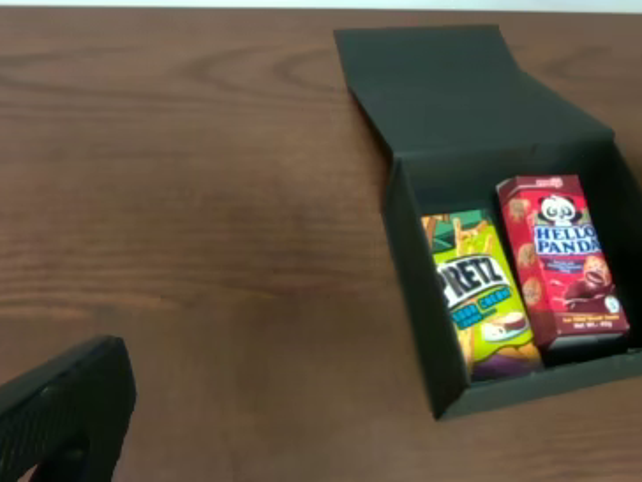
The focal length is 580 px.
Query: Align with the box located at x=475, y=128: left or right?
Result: Right.
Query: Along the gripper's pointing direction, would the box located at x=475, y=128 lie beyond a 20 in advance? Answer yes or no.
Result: No.
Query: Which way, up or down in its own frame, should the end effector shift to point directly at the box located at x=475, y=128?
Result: Down.
